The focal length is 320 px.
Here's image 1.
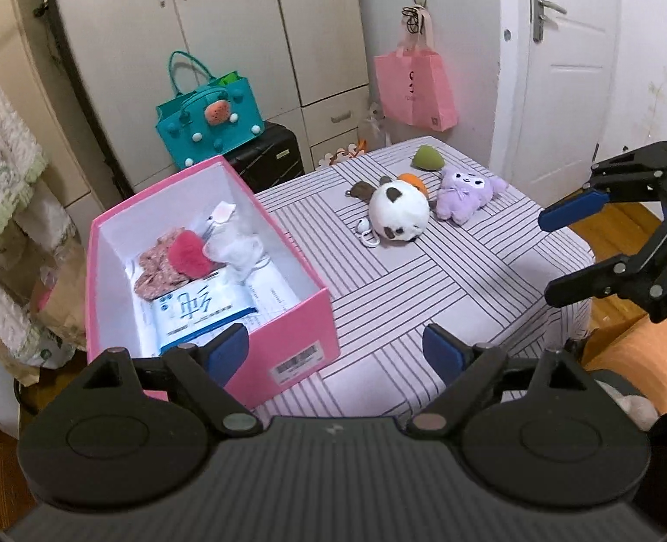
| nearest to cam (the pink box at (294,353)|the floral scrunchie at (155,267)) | the pink box |
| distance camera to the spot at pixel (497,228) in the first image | 38.4 cm |
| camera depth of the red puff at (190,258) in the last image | 34.9 cm |
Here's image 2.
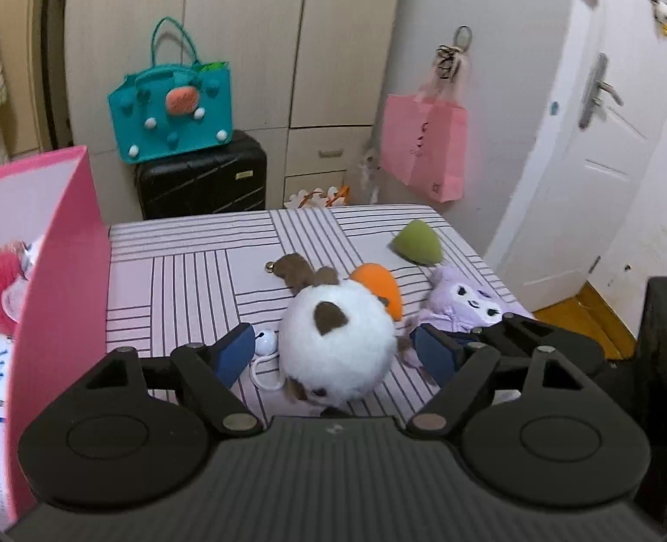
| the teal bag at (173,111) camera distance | 58.1 cm |
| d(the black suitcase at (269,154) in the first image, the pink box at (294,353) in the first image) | 80.7 cm |
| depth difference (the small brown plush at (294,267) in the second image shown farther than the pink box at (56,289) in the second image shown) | 14.4 cm |
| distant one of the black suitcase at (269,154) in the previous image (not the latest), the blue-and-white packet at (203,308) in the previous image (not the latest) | the black suitcase |
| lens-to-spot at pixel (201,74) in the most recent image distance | 57.2 cm |
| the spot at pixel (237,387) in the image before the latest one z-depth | 23.6 cm |
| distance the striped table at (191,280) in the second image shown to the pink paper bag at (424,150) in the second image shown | 75.1 cm |
